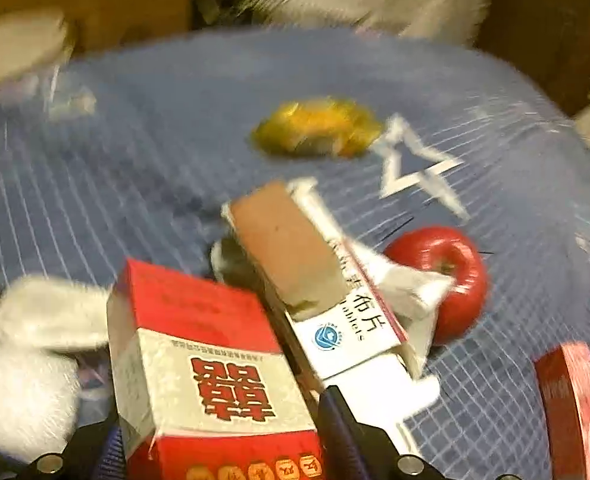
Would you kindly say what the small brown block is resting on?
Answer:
A white package with printed writing.
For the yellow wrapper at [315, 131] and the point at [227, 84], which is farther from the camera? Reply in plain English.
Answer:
The point at [227, 84], it's more distant.
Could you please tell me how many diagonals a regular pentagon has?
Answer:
A regular pentagon has five diagonals.
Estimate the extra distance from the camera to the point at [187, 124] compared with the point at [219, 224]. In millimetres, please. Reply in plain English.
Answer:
Around 72 mm, I think.
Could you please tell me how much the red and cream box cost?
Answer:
I'm sorry, but I can't tell its price from the photo.
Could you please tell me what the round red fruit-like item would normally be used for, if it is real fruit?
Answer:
Real fruit like that is normally used for eating.
